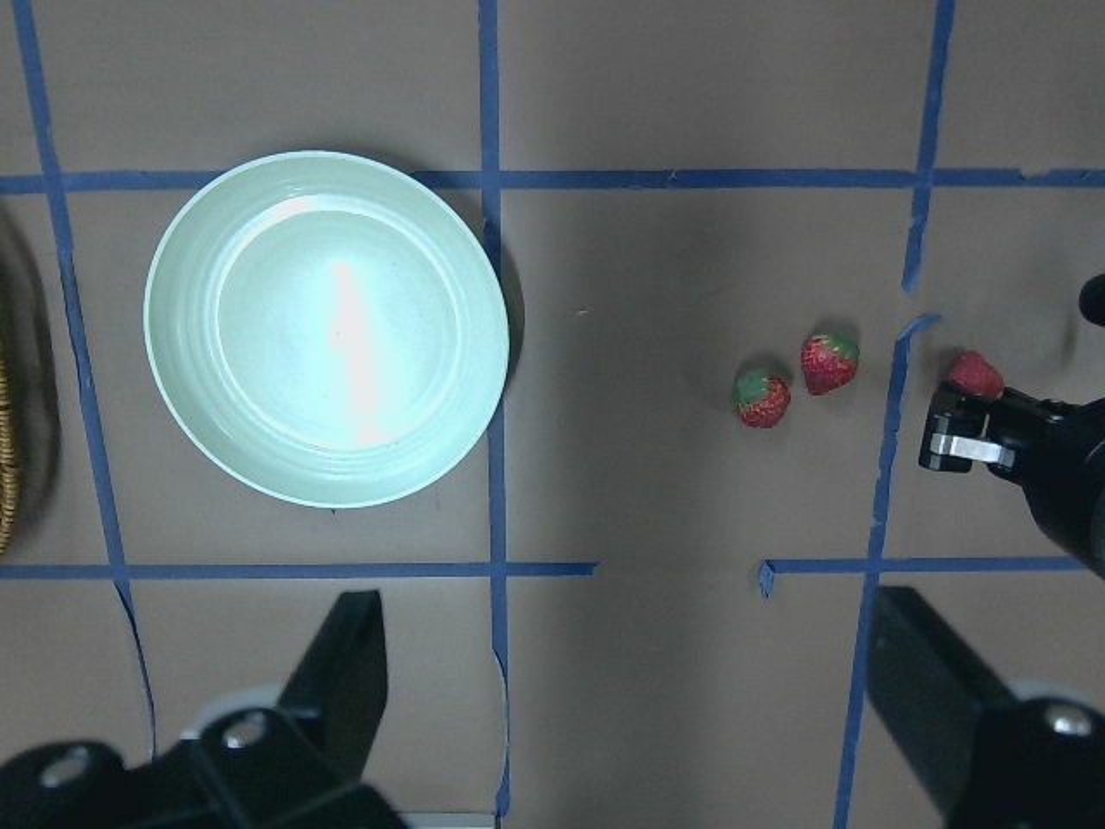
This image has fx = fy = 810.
(1) 10 centimetres wide hole, the plate pass or not
Return a boolean.
Solution: False
